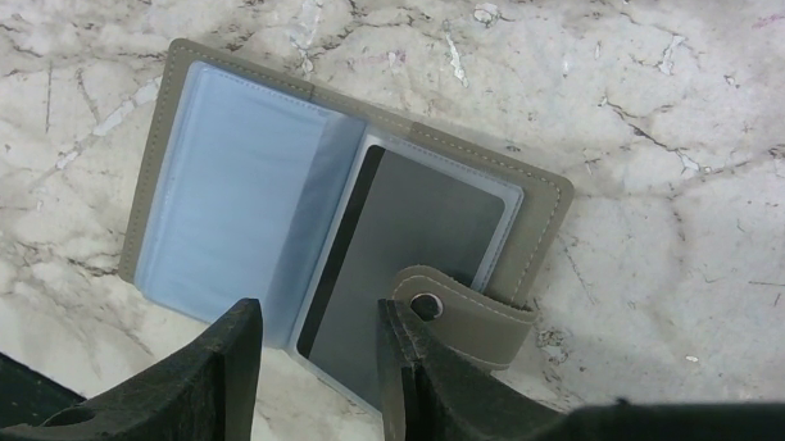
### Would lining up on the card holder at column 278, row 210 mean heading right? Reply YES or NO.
NO

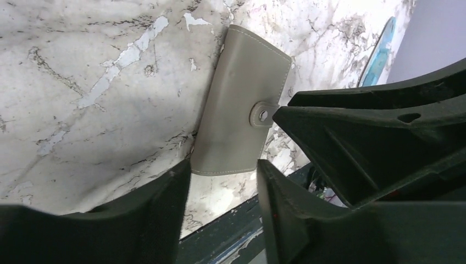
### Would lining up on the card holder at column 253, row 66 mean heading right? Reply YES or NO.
YES

